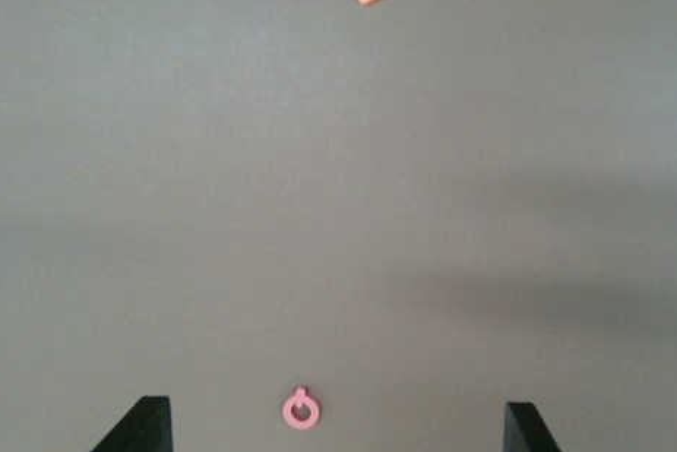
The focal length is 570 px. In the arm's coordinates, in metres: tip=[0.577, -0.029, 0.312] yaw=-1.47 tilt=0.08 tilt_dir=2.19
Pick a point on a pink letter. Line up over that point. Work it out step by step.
Pink letter: pixel (300, 410)
Going straight down, the gripper lands at: (390, 238)
Offset right in the image ≈ -0.083 m
Offset up in the image ≈ -0.158 m
Image right, in the arm's axes = (cos(yaw), sin(yaw)) = (cos(-1.47), sin(-1.47)) = (0.101, -0.995)
Image up, in the arm's axes = (-sin(yaw), cos(yaw)) = (0.995, 0.101)
Move = offset right × image right + offset up × image up = -0.083 × (0.101, -0.995) + (-0.158) × (0.995, 0.101) = (-0.166, 0.067) m
Target = tip + move = (0.577, -0.029) + (-0.166, 0.067) = (0.411, 0.038) m
Length of the move = √((-0.166)² + 0.067²) = 0.179 m
Lined up before the move (within 0.02 m)? 0.179 ≥ 0.02, so no
